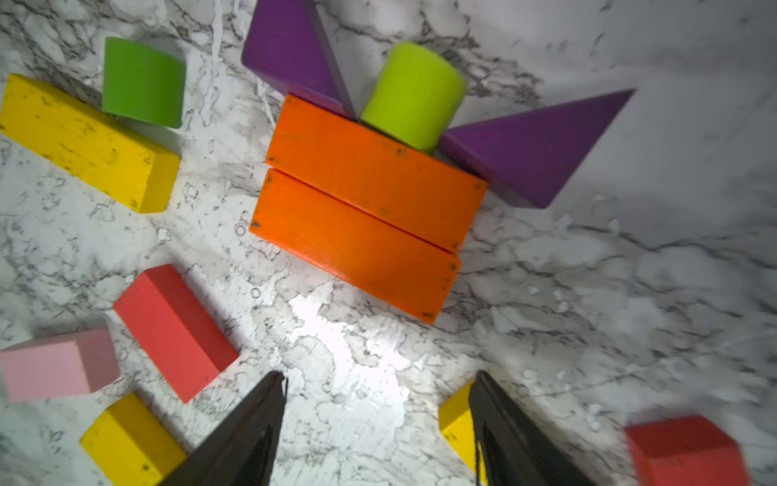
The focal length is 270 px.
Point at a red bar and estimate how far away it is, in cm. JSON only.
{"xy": [174, 330], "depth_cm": 13.3}
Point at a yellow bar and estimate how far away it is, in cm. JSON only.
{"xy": [88, 141], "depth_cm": 13.0}
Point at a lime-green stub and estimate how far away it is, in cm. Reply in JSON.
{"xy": [414, 94], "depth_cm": 10.1}
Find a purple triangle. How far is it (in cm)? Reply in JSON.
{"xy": [289, 51], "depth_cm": 9.5}
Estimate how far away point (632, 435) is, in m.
0.11
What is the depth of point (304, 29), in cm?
9.3
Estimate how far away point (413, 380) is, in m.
0.13
